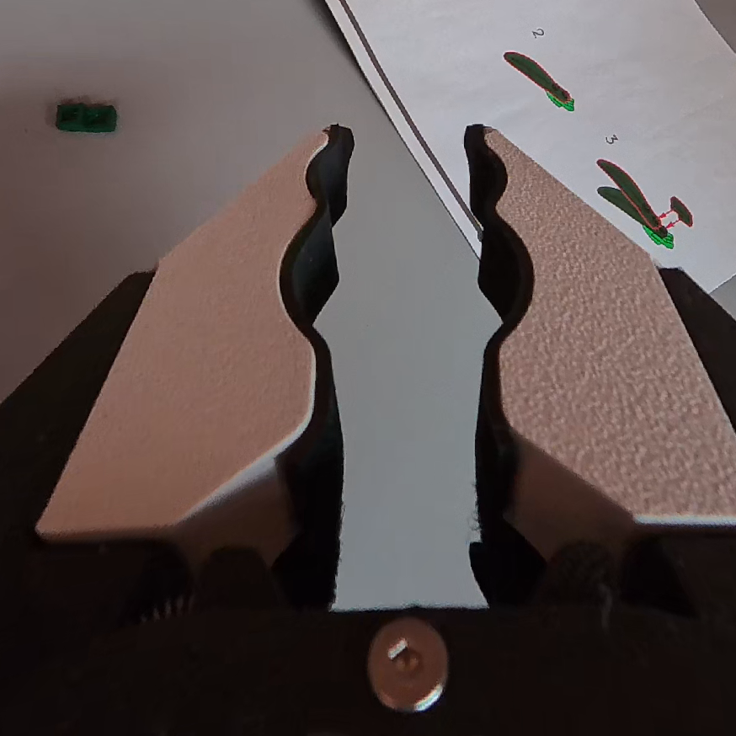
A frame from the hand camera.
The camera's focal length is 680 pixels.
range to pixel x=417, y=88:
9 inches.
pixel x=407, y=392 vs pixel x=723, y=178 farther:
Pixel x=723, y=178.
pixel x=236, y=171 z distance from camera:
9 inches.
